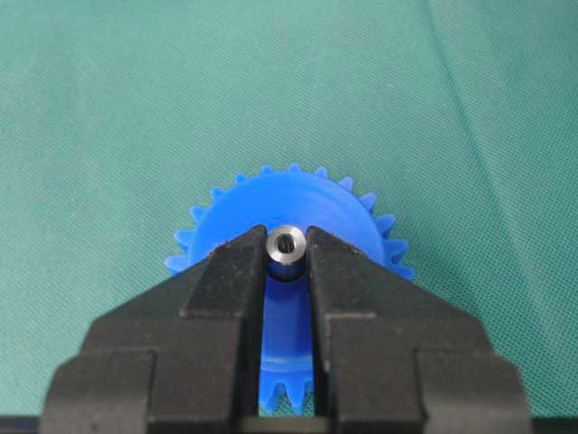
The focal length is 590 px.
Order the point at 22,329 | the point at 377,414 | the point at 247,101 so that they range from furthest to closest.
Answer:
1. the point at 247,101
2. the point at 22,329
3. the point at 377,414

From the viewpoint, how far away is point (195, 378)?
8.0 cm

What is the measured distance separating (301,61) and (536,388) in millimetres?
158

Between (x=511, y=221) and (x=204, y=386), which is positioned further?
(x=511, y=221)

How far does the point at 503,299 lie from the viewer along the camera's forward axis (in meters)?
0.21

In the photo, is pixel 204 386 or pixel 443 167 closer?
pixel 204 386

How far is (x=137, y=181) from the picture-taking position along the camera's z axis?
0.23 m

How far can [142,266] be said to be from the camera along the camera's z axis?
8.60 inches

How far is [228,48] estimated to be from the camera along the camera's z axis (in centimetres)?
25.7

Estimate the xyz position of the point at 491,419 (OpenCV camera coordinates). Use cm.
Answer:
(2.8, 2.6, 7.9)

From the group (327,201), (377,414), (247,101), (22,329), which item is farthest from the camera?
(247,101)

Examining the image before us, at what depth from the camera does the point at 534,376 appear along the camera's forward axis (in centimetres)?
19.9

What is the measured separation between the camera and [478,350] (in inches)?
3.40

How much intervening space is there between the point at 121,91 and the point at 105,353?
0.617 ft

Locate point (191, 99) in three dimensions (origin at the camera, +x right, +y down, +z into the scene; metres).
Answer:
(-0.039, -0.053, 0.247)

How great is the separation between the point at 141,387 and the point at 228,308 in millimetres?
24

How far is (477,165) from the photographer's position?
231 millimetres

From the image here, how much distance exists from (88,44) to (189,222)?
0.10 metres

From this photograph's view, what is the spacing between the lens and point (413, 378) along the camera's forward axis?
8.1 cm

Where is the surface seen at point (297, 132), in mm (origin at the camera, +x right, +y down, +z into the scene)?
(5, -38, 240)

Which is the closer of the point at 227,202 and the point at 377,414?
the point at 377,414

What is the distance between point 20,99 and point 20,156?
28 mm

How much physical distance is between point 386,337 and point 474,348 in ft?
0.04
